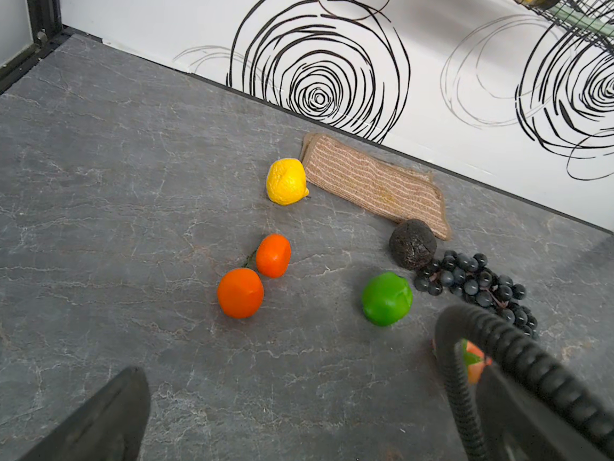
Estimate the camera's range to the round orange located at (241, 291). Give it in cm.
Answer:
33.1 cm from the camera.
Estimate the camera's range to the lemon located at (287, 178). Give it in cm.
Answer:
43.4 cm from the camera.
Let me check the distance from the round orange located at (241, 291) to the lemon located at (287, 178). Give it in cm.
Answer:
About 14.6 cm, straight-line.
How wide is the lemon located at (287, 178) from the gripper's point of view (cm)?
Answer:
My estimate is 4.9 cm.
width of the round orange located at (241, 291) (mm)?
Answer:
Close to 42 mm.
